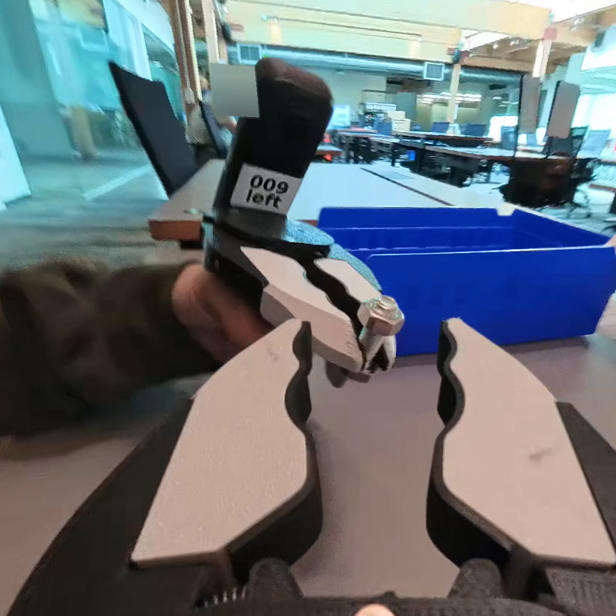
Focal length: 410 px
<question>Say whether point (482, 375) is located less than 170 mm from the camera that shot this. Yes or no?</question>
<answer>yes</answer>
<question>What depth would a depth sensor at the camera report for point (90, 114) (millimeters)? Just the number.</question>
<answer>5632</answer>
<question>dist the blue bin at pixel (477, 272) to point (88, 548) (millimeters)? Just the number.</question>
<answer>336</answer>
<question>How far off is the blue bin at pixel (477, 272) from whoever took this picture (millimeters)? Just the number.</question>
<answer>338</answer>
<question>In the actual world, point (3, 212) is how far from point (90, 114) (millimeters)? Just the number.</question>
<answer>1780</answer>
